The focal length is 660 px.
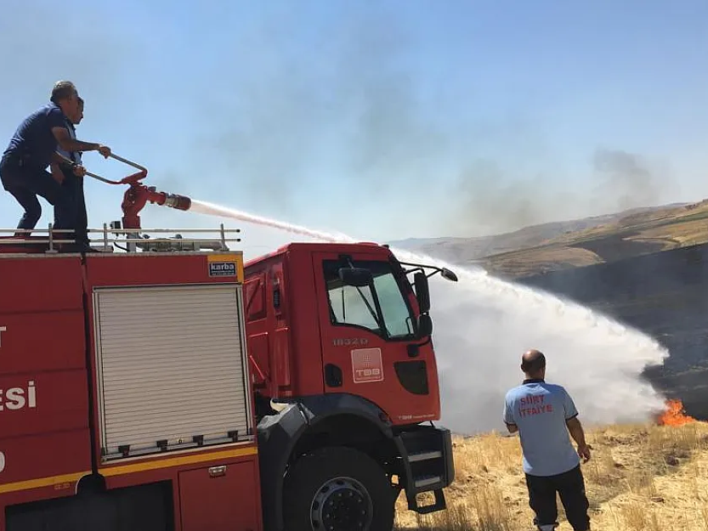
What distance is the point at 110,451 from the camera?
5.37 metres

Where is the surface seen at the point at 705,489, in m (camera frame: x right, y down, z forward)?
(4.64, 2.97, 8.88)

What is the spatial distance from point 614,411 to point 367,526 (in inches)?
843

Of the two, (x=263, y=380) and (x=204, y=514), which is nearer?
(x=204, y=514)

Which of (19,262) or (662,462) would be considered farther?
(662,462)

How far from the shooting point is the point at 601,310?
43.9 metres

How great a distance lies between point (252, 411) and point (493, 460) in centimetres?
656

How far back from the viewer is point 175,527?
18.3 ft

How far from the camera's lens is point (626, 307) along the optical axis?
42.7 meters

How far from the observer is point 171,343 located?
5.80m

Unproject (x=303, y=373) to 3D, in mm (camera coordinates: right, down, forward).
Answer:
(-495, 1061, 6480)

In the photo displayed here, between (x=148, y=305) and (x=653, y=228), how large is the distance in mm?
48788

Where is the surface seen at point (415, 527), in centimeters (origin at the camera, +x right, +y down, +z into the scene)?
(75, 321, 812)

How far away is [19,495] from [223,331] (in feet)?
6.84

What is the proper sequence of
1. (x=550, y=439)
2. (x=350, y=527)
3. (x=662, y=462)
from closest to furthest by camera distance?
1. (x=550, y=439)
2. (x=350, y=527)
3. (x=662, y=462)

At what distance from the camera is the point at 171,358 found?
578 cm

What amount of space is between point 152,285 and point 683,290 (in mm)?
41937

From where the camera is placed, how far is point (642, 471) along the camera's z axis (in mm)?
10257

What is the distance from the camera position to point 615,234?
50.6m

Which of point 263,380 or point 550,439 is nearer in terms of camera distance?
point 550,439

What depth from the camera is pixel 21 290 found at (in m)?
5.23

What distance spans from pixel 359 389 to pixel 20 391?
313 centimetres

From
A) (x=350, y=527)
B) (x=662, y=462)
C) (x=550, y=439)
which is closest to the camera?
(x=550, y=439)
